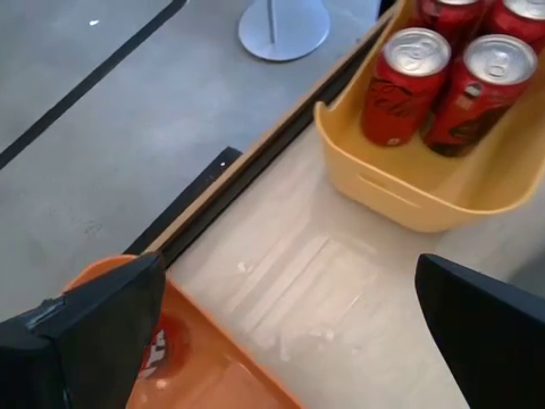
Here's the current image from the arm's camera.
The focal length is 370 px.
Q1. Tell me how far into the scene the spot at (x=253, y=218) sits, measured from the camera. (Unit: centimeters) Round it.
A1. Depth: 43 centimeters.

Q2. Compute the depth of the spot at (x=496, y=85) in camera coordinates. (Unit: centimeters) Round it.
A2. Roughly 32 centimeters.

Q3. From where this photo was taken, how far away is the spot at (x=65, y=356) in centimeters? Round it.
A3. Depth: 6 centimeters.

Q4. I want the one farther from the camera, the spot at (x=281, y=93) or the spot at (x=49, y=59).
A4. The more distant is the spot at (x=49, y=59).

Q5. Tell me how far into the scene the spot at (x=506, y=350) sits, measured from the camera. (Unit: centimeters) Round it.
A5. About 7 centimeters from the camera.

